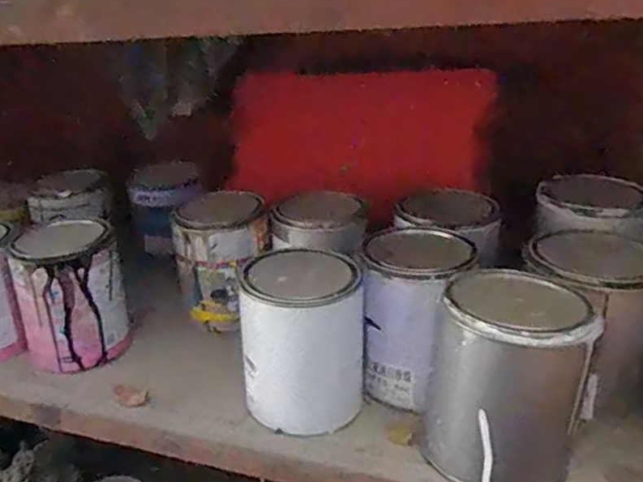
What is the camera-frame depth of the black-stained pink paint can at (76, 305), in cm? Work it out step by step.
Opposite edges: (55, 221), (89, 369)
Actual size across the line of sight ≈ 16.1 cm
Size in pixels = √((89 - 55)² + (369 - 221)²) = 152 px
Focal length ≈ 590 px
Distance from the camera = focal length · actual size / size in pixels = 590 · 16.1 / 152 = 62.5 cm
